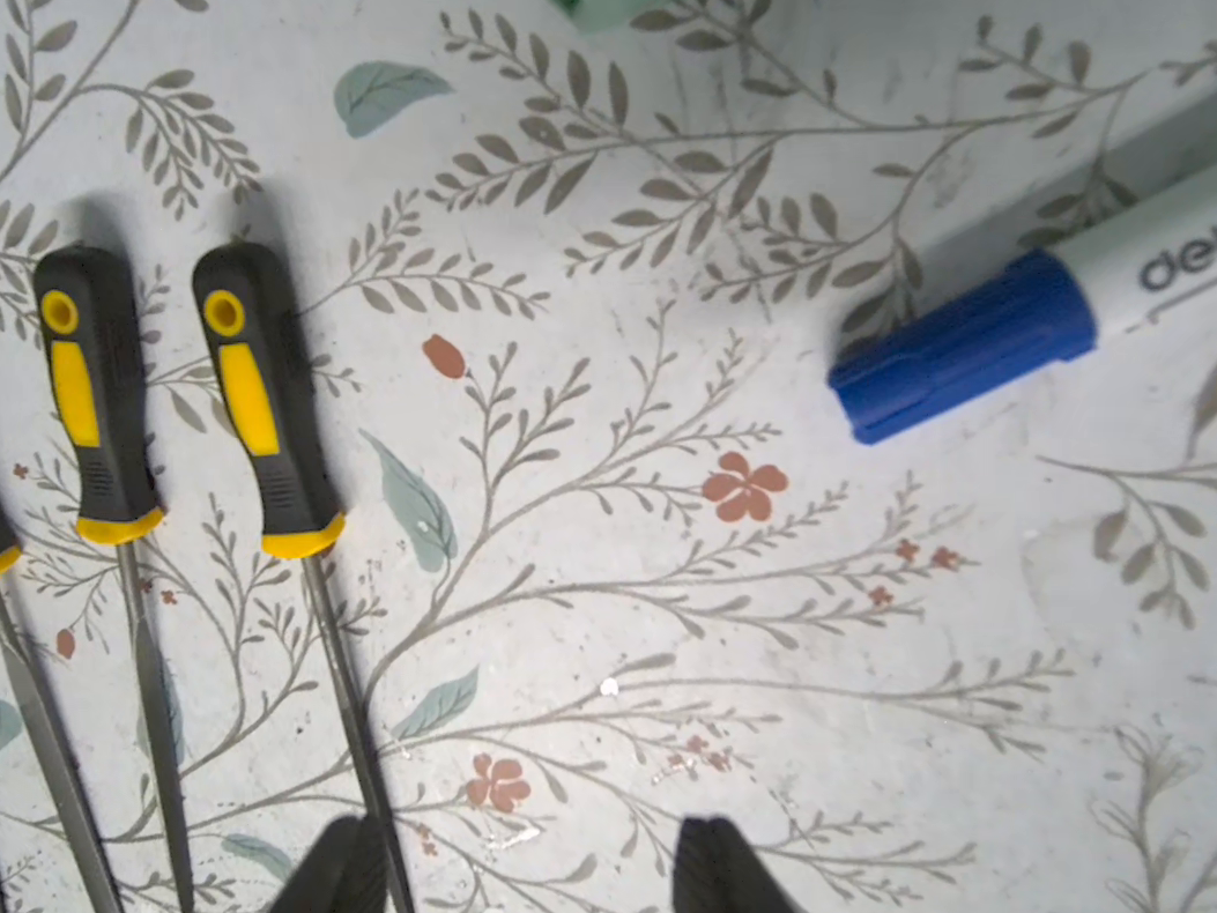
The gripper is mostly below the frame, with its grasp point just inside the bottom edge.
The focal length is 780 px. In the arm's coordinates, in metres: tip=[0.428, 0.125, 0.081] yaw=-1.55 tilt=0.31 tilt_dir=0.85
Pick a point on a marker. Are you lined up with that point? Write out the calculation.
Marker: pixel (1203, 240)
Spot straight below the gripper: (622, 579)
Offset right in the picture ≈ 0.084 m
Offset up in the picture ≈ 0.067 m
Picture right, in the arm's axes = (cos(yaw), sin(yaw)) = (cos(-1.55), sin(-1.55)) = (0.021, -1.000)
Picture up, in the arm's axes = (-sin(yaw), cos(yaw)) = (1.000, 0.021)
Move = offset right × picture right + offset up × picture up = 0.084 × (0.021, -1.000) + 0.067 × (1.000, 0.021) = (0.069, -0.083) m
Target = tip + move = (0.428, 0.125) + (0.069, -0.083) = (0.497, 0.042) m
Distance to move = √(0.069² + (-0.083)²) = 0.108 m
Lined up (within 0.02 m)? 0.108 ≥ 0.02, so no
